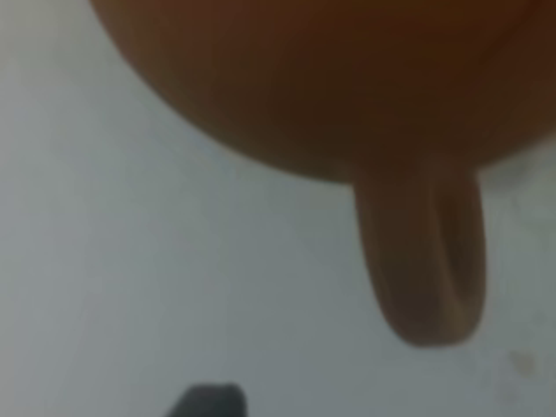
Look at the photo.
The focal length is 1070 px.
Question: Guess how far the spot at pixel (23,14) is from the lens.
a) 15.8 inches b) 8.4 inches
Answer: b

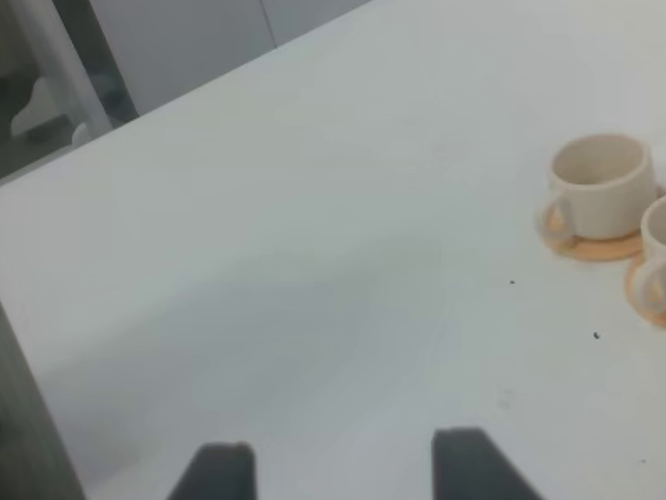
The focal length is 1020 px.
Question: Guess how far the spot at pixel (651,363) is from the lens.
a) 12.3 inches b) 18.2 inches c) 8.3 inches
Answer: b

